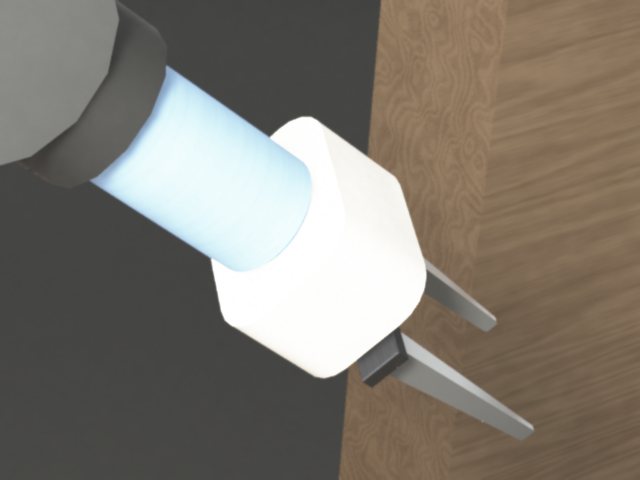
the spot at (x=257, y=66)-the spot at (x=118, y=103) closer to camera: spot at (x=118, y=103)
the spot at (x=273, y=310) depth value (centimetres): 68
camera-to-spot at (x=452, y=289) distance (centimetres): 78
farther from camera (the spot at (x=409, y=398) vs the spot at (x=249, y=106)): spot at (x=249, y=106)
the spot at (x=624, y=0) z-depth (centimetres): 145
